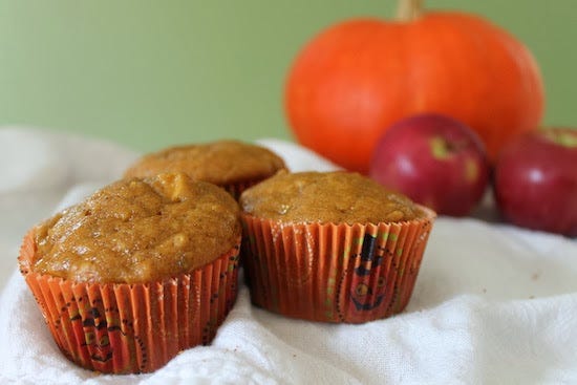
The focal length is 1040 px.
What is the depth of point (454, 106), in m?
0.57
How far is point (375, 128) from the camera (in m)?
0.58
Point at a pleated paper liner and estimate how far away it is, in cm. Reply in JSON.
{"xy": [132, 313], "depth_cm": 34.6}
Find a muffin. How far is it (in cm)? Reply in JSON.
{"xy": [136, 272], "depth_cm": 34.3}
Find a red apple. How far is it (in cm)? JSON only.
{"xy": [433, 163], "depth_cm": 51.5}
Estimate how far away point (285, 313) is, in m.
0.40
